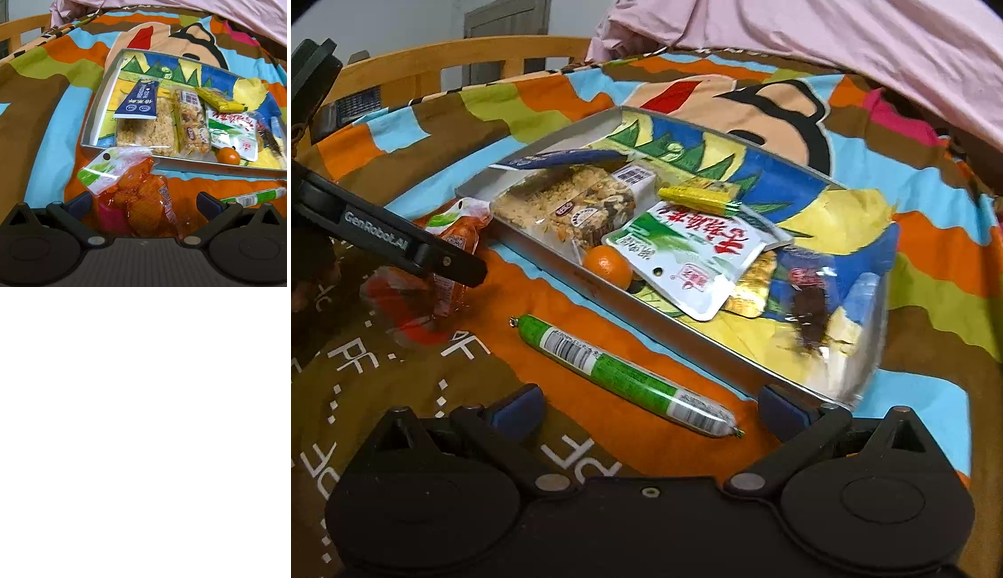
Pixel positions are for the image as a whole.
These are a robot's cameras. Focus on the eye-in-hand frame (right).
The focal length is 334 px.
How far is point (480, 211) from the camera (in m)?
0.226
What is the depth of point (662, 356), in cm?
19.1
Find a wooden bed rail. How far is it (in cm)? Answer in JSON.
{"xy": [438, 61], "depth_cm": 37.0}
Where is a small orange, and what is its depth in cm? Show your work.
Location: (608, 263)
Opposite edges: (587, 251), (633, 278)
Apparent span = sqrt((633 - 587)**2 + (278 - 251)**2) = 53 px
True span ~ 3.4 cm
Distance from the camera = focal length * true span / apparent span = 334 * 3.4 / 53 = 21.4 cm
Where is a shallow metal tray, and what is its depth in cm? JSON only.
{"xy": [683, 329], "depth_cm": 17.2}
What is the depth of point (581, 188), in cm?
27.7
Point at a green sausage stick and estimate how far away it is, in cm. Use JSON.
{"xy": [622, 376], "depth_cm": 16.7}
